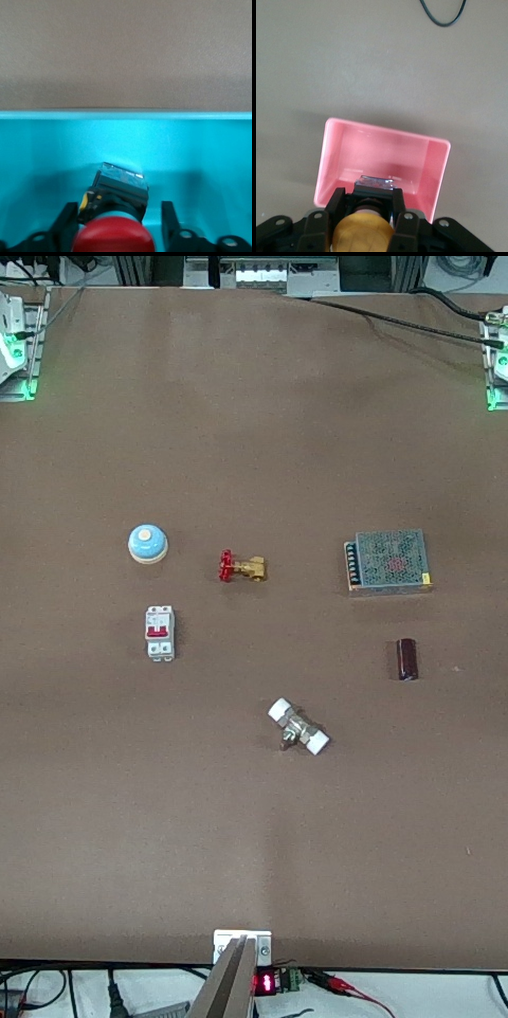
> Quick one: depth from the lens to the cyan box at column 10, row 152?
about 14.5 cm
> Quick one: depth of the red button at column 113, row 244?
about 10.2 cm
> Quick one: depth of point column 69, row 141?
about 17.4 cm
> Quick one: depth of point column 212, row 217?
about 16.4 cm
